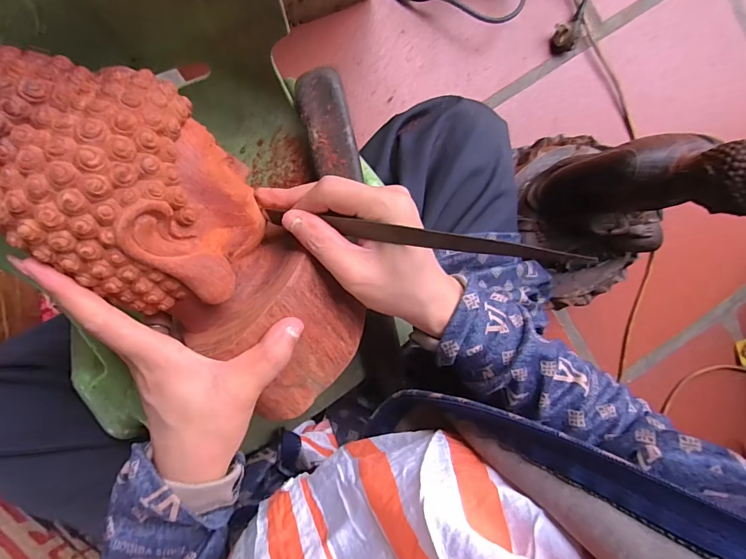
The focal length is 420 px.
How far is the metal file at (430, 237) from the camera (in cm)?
24.1
